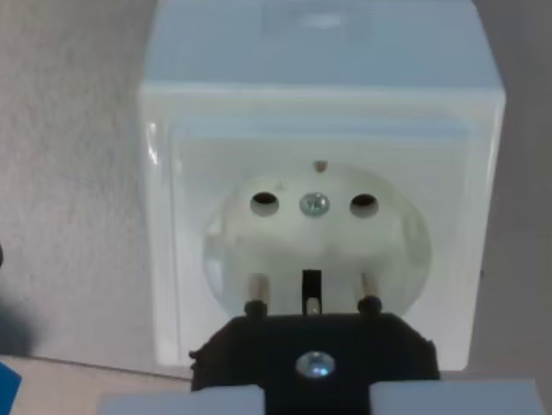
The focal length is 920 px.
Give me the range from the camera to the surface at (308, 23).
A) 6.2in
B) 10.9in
A)
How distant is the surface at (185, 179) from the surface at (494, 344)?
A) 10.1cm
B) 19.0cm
A)
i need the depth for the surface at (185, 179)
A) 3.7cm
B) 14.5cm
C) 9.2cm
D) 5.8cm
B)
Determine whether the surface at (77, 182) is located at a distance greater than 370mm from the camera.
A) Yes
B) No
B)
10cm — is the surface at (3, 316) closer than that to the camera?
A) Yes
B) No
B)
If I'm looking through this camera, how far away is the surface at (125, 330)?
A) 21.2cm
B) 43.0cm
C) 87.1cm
A)
